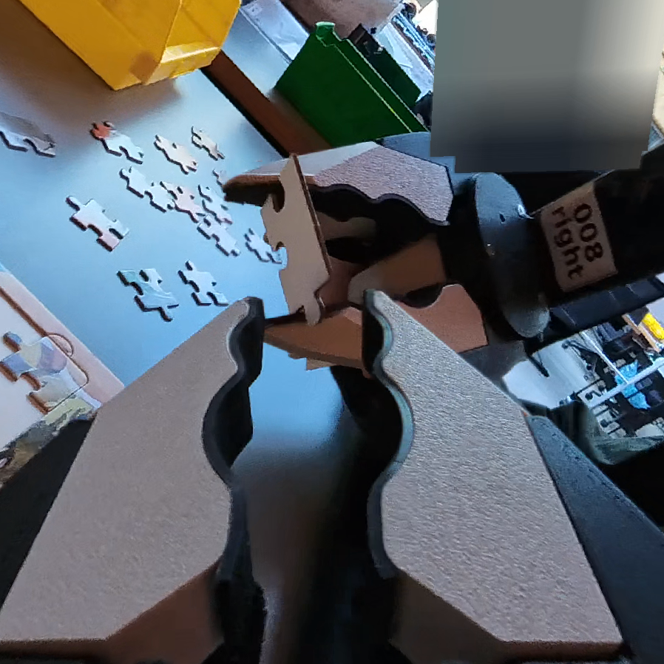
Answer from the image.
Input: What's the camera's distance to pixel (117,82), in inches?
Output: Roughly 20.6 in
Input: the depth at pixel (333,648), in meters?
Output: Roughly 0.280 m
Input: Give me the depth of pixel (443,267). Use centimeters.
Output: Roughly 24.7 cm
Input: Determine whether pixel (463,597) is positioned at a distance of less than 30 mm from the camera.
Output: Nope
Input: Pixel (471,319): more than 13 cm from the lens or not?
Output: Yep
